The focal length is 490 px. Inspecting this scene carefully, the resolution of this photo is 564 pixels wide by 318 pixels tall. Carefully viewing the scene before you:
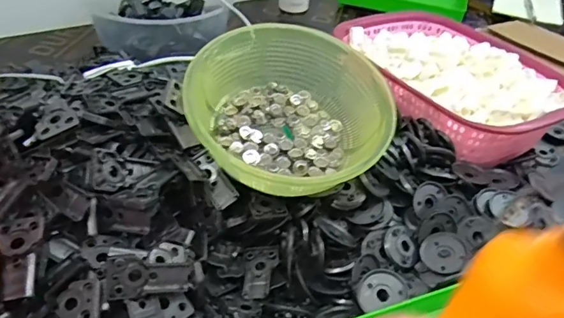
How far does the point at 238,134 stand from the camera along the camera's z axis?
485 mm

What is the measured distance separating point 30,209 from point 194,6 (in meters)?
0.532

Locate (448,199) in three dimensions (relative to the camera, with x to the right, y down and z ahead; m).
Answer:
(0.170, 0.041, 0.502)

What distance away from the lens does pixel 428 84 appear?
61.6cm

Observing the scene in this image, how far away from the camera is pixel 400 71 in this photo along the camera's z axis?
0.634 meters

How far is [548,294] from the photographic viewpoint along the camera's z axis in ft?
0.416

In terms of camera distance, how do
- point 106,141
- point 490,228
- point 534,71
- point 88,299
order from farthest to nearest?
point 534,71 → point 490,228 → point 106,141 → point 88,299

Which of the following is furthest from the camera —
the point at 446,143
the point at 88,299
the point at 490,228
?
the point at 446,143

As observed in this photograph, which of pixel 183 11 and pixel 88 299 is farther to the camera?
pixel 183 11

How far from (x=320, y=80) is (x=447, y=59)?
0.632 ft

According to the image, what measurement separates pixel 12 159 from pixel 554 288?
1.314 feet

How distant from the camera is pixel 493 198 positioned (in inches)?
20.06

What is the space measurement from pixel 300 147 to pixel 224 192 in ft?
0.291

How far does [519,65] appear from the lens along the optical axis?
0.653m

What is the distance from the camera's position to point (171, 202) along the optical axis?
453 mm

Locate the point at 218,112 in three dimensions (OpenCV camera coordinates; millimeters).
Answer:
(-64, -47, 495)

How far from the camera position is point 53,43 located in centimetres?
77.9

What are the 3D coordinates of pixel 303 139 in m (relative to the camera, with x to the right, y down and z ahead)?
(0.022, -0.020, 0.495)

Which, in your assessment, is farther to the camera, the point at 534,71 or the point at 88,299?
the point at 534,71

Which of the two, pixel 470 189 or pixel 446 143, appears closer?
pixel 470 189

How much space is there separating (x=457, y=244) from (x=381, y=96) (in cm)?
15.8

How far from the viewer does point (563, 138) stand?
0.642 meters

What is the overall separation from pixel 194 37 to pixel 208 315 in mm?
502
